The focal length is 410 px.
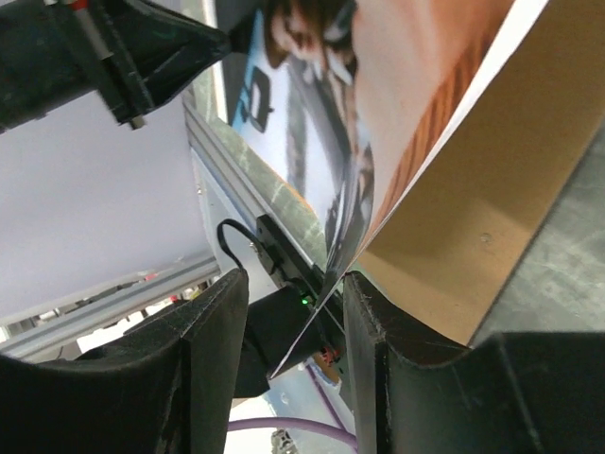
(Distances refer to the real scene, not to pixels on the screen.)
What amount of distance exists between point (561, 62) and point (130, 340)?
0.135 m

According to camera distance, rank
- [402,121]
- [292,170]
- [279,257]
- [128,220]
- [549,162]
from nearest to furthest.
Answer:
[549,162] < [402,121] < [292,170] < [279,257] < [128,220]

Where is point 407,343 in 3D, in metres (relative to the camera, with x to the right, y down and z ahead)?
(0.020, 0.022, 0.078)

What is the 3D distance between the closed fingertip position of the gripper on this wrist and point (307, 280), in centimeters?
19.5

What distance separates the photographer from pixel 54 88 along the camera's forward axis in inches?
9.20

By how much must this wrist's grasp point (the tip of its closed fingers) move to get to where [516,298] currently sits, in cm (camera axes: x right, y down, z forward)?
(9.2, 1.2, 2.0)

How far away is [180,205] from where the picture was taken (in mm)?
600

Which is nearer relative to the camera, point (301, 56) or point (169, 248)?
point (301, 56)

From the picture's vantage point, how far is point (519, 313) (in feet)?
0.562

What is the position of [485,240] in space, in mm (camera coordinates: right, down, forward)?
(75, 6, 167)

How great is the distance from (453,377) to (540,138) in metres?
0.117

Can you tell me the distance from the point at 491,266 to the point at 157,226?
52.2 cm

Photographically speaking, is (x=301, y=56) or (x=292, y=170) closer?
(x=301, y=56)

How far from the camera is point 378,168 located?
20.7cm

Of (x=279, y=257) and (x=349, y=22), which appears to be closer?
(x=349, y=22)

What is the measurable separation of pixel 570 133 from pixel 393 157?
0.267 ft

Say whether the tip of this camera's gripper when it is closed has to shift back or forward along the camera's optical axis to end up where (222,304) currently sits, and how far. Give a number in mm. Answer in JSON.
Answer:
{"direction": "back", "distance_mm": 43}

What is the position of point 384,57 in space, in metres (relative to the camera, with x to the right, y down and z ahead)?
(0.035, -0.073, 0.175)

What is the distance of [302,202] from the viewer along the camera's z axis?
31.5cm

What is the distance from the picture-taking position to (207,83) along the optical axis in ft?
1.322

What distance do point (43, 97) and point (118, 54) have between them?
49 mm

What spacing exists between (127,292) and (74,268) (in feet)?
0.302

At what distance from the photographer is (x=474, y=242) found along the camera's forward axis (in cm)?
17.3

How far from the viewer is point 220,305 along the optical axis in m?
0.105

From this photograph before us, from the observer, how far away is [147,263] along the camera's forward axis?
2.116ft

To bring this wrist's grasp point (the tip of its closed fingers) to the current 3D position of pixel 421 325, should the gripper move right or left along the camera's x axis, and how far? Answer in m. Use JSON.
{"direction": "right", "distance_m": 0.028}

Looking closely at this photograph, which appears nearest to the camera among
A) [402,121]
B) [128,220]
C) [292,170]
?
[402,121]
